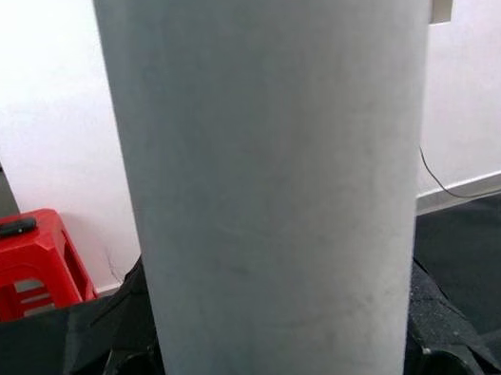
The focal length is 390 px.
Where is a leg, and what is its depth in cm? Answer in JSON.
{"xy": [279, 210], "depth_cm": 4.7}
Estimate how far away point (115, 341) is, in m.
0.06
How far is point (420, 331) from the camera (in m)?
0.06
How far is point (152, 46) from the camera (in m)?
0.04
